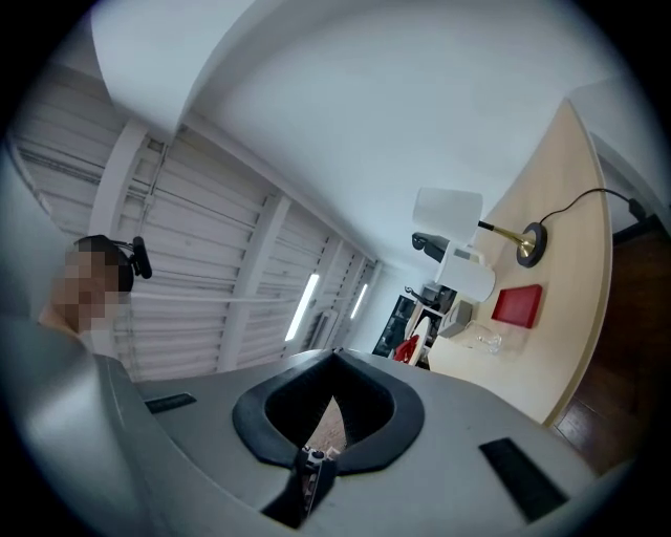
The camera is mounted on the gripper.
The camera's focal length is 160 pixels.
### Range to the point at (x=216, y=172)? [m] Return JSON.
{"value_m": 1.34}

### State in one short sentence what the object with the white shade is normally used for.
It is used to give light.

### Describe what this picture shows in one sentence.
A tilted fisheye view of a room shows a light wooden table with a lamp, a white pitcher, a red item and a clear glass object, with a person wearing headgear off to the left and a grey and black device in the foreground.

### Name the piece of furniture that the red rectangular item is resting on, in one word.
Table

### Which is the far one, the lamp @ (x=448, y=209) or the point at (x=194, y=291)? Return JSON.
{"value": "point at (x=194, y=291)"}

